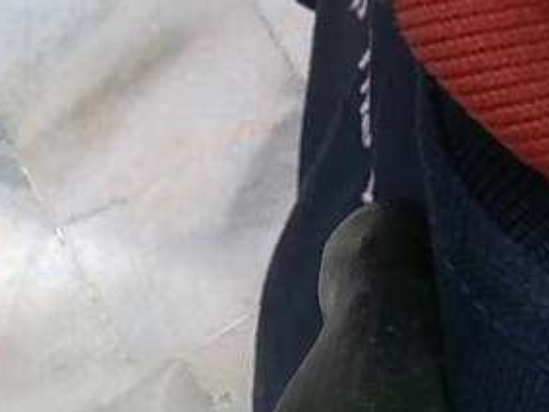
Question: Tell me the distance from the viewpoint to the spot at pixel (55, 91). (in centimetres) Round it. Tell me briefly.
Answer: Depth: 91 centimeters.

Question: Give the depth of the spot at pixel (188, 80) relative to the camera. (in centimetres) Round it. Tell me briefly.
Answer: Maybe 92 centimeters.

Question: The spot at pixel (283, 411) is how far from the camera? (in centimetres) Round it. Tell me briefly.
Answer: I'd say 6 centimeters.

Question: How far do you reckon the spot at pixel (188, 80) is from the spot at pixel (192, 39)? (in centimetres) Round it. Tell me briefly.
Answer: approx 6 centimeters

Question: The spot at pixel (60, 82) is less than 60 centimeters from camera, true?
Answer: No.

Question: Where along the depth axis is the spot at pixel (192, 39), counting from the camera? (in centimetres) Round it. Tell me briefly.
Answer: The camera is 94 centimeters from the spot at pixel (192, 39).

